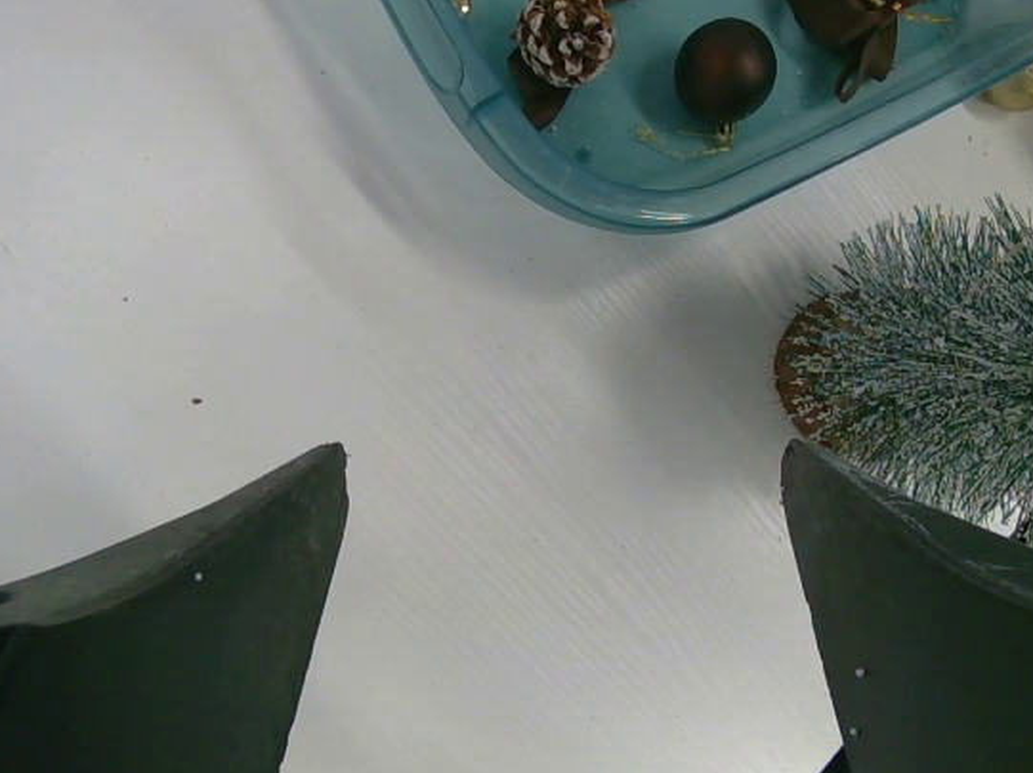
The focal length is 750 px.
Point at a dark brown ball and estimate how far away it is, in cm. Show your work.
Location: (728, 60)
Edge pixels: (687, 108), (763, 33)
Size in pixels = sqrt((763 - 687)^2 + (108 - 33)^2) = 107 px
Physical size ≈ 4.7 cm
Distance = focal length * physical size / size in pixels = 750 * 4.7 / 107 = 32.9 cm
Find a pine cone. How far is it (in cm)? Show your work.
Location: (568, 31)
Edge pixels: (520, 53), (607, 13)
Size in pixels = sqrt((607 - 520)^2 + (53 - 13)^2) = 96 px
Physical size ≈ 4.2 cm
Distance = focal length * physical size / size in pixels = 750 * 4.2 / 96 = 32.8 cm
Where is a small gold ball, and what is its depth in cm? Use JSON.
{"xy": [1020, 92], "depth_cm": 40.8}
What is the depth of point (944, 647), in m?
0.086
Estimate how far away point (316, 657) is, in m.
0.312
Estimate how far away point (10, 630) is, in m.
0.061
